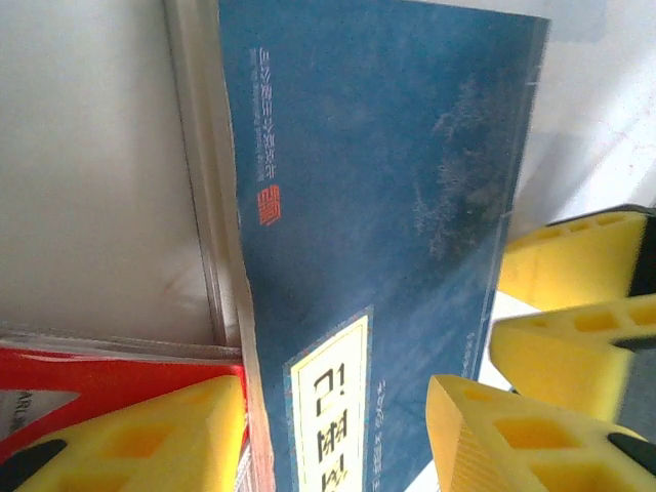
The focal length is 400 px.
To bring the tool in line with the thick book seen at 381,113, nudge it right.
The scene depth at the thick book seen at 381,113 is 94 millimetres.
To point right at the thick book seen at 381,113, the image-frame shift for the gripper is up.
